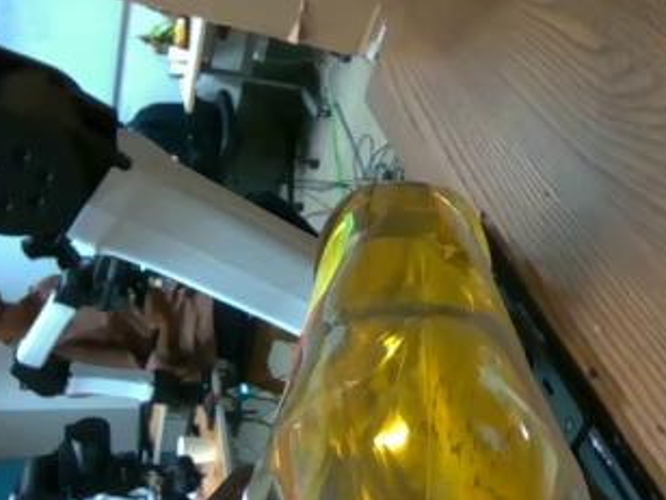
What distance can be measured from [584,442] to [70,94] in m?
0.397

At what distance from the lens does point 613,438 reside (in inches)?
18.53

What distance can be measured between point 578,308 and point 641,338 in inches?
2.93

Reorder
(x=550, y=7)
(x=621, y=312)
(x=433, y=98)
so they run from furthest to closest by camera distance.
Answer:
(x=433, y=98), (x=550, y=7), (x=621, y=312)

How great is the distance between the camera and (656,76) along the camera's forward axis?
0.460 meters

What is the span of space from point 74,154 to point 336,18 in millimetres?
709

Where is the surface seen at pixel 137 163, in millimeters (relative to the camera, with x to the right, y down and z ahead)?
(-104, -47, 400)

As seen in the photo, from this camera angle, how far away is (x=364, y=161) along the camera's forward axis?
41.52 inches

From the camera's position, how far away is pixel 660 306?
0.439 metres

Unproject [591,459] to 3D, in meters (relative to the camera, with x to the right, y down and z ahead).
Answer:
(0.184, 0.150, 0.478)

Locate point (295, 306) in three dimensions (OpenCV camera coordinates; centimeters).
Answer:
(-2.3, 3.7, 46.5)

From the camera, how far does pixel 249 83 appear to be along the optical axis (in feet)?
11.003

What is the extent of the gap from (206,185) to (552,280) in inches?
11.41

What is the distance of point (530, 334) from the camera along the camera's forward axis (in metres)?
0.560

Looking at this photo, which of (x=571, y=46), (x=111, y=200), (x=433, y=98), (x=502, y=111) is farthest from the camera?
(x=433, y=98)

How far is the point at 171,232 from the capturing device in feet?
1.377

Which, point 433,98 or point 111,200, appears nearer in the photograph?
point 111,200

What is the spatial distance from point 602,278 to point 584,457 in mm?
131

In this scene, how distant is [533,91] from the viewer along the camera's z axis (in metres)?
0.611

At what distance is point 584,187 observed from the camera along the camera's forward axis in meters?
0.527

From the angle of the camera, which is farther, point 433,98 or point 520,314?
point 433,98

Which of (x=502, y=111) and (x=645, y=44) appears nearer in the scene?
(x=645, y=44)

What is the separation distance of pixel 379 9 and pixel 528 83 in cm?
44.9
